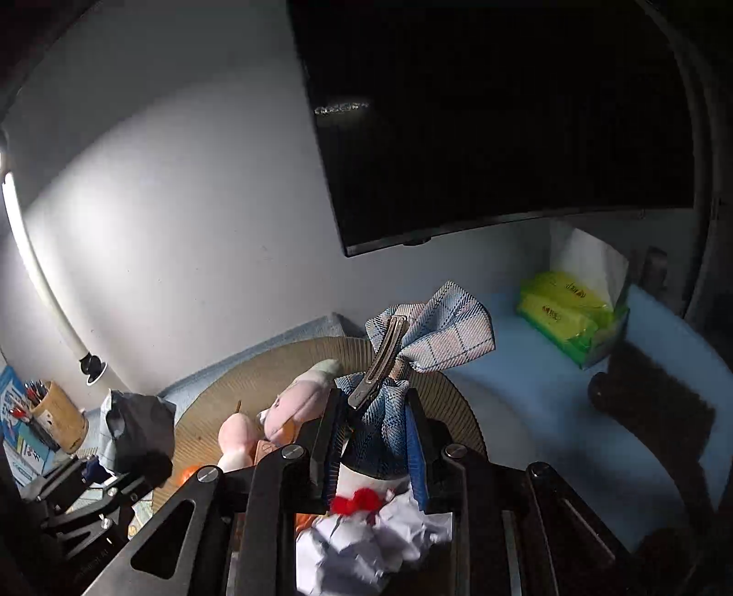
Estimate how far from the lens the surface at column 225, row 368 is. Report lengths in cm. approx. 36.4 centimetres
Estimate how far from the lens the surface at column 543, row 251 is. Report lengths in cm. approx. 39.7 centimetres
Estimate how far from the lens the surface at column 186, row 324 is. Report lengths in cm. approx. 32.0 centimetres
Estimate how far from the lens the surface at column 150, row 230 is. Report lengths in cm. approx. 24.5 centimetres
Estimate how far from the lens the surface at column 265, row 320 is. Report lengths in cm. approx. 35.0 centimetres
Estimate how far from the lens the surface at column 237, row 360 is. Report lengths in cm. approx. 36.5 centimetres
